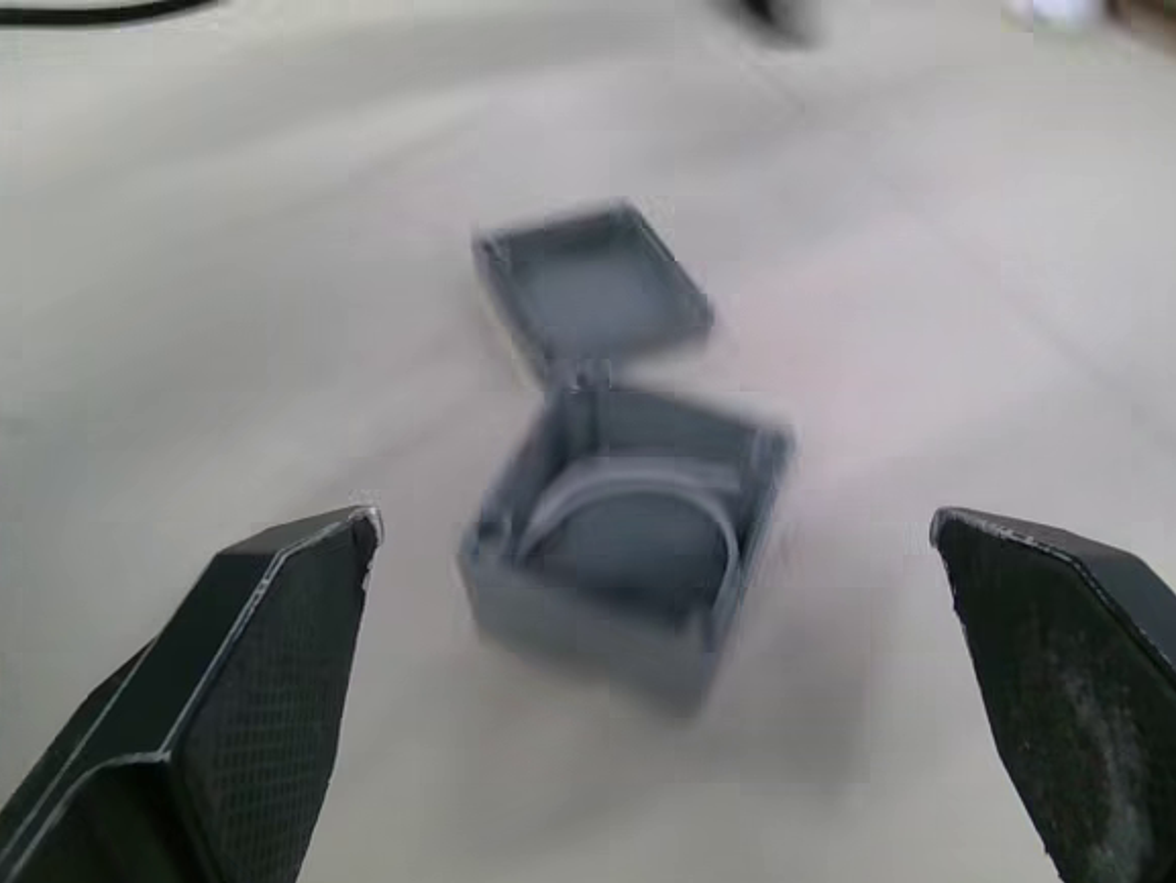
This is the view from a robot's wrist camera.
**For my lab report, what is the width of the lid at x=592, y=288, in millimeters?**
Somewhere near 71 millimeters.

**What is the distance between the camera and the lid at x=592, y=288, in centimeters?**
Looks like 30.4 centimeters.

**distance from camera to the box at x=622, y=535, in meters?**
It's 0.196 meters away.

